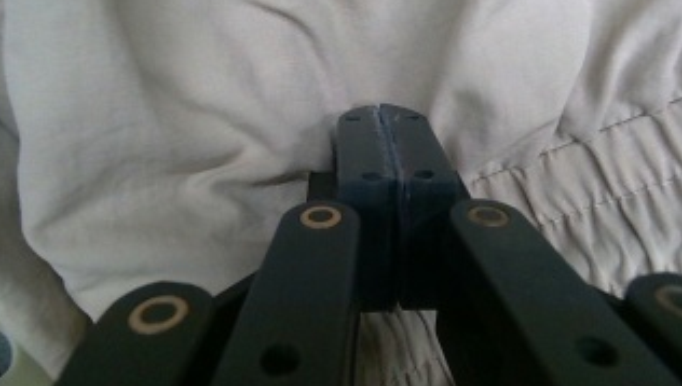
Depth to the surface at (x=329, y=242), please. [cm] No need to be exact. ~7 cm.
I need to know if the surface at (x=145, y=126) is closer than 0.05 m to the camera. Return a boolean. False
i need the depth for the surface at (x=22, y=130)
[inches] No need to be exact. ~4 in.
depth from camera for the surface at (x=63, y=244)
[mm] ~118 mm.
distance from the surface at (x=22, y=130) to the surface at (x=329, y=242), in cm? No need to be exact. ~8 cm.
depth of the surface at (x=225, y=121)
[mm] ~117 mm.
